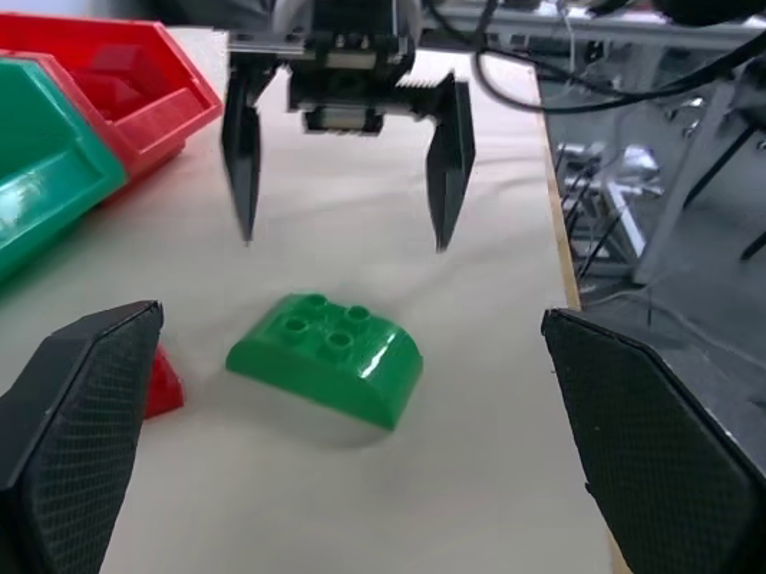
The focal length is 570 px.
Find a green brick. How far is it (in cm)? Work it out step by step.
Pixel: (326, 359)
Edges: (256, 323), (414, 384)
Apparent span = √((414 − 256)² + (384 − 323)²) = 169 px
Physical span ≈ 5.7 cm
Depth = focal length × physical span ÷ apparent span = 570 × 5.7 ÷ 169 = 19.2 cm
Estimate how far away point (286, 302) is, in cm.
20.5
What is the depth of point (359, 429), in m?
0.178
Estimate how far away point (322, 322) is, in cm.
19.5
